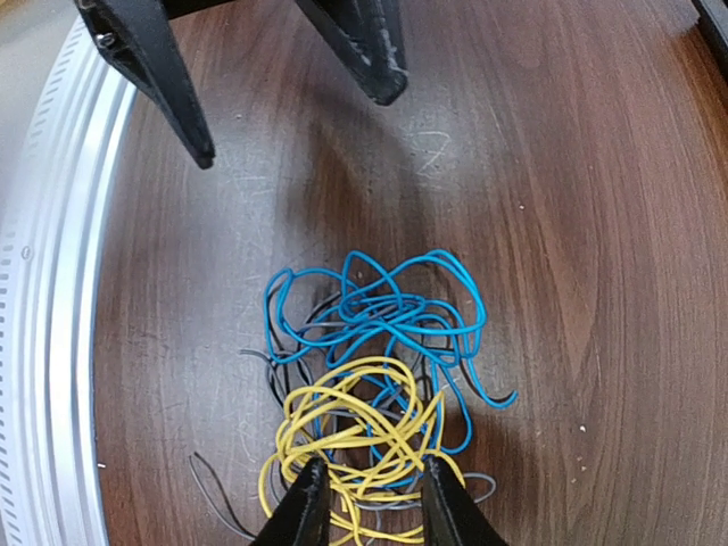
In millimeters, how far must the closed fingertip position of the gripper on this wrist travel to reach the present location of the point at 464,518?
32

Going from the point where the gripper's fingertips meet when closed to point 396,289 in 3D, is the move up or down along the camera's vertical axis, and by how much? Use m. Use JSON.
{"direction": "up", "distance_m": 0.046}

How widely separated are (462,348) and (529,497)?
0.283 ft

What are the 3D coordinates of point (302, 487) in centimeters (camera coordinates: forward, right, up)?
(7.8, -1.6, -5.0)

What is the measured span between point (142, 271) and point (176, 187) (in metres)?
0.05

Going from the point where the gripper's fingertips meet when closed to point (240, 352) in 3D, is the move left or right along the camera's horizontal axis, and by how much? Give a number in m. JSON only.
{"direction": "left", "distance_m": 0.066}

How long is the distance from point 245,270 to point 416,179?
9.9 cm

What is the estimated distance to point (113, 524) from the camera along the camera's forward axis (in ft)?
0.55

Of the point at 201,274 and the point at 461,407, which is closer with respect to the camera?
the point at 461,407

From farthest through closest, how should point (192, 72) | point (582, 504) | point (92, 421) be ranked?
point (192, 72) > point (92, 421) > point (582, 504)

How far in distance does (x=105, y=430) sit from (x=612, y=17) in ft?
1.47

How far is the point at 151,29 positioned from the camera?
6.7 centimetres

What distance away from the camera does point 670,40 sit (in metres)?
0.20

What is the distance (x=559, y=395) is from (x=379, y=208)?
0.13 metres

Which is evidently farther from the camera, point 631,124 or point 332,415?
point 631,124

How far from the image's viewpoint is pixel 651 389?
0.16 metres

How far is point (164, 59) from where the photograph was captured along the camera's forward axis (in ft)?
0.23

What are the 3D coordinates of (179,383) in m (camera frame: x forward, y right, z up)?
(0.182, -0.101, -0.060)

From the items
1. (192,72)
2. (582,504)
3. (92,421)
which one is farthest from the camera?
(192,72)

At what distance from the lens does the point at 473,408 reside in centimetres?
16.9

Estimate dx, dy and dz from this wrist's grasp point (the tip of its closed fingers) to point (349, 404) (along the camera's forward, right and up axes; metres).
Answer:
(0.060, -0.010, 0.000)

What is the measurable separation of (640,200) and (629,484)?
158mm

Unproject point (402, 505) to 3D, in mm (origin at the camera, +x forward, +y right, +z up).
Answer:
(157, 15, -110)

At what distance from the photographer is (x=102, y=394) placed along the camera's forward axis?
0.18m

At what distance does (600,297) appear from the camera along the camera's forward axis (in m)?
0.17

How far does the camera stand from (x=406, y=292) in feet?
0.60

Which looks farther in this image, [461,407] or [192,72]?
[192,72]
